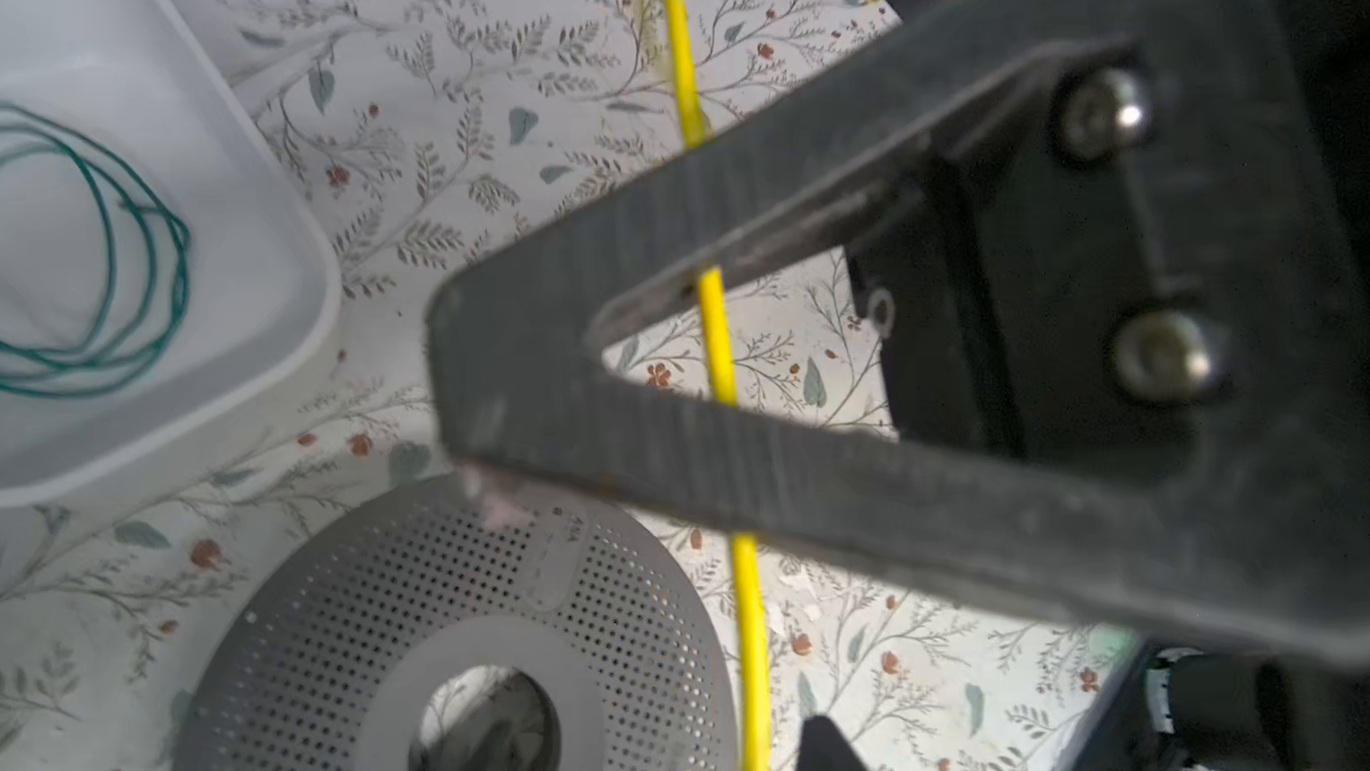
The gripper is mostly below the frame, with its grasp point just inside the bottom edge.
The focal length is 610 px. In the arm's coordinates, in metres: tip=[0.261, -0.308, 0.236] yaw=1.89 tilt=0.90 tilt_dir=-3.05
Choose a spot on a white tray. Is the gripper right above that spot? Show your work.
White tray: pixel (14, 12)
Spot straight below the gripper: (541, 711)
Gap right in the picture ≈ -0.269 m
Gap up in the picture ≈ 0.289 m
Picture right, in the arm's axes = (cos(yaw), sin(yaw)) = (cos(1.89), sin(1.89)) = (-0.314, 0.949)
Picture up, in the arm's axes = (-sin(yaw), cos(yaw)) = (-0.949, -0.314)
Move = gap right * picture right + gap up * picture up = -0.269 * (-0.314, 0.949) + 0.289 * (-0.949, -0.314) = (-0.190, -0.346) m
New position = tip + move = (0.261, -0.308) + (-0.190, -0.346) = (0.071, -0.654) m
Distance to move = sqrt((-0.190)^2 + (-0.346)^2) = 0.395 m
Lined up (within 0.02 m)? 0.395 >= 0.02, so no
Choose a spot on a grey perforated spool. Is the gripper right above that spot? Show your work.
Grey perforated spool: pixel (409, 595)
Spot straight below the gripper: (541, 711)
Gap right in the picture ≈ -0.054 m
Gap up in the picture ≈ 0.040 m
Picture right, in the arm's axes = (cos(yaw), sin(yaw)) = (cos(1.89), sin(1.89)) = (-0.314, 0.949)
Picture up, in the arm's axes = (-sin(yaw), cos(yaw)) = (-0.949, -0.314)
Move = gap right * picture right + gap up * picture up = -0.054 * (-0.314, 0.949) + 0.040 * (-0.949, -0.314) = (-0.021, -0.064) m
New position = tip + move = (0.261, -0.308) + (-0.021, -0.064) = (0.240, -0.372) m
Distance to move = sqrt((-0.021)^2 + (-0.064)^2) = 0.067 m
Lined up (within 0.02 m)? 0.067 >= 0.02, so no
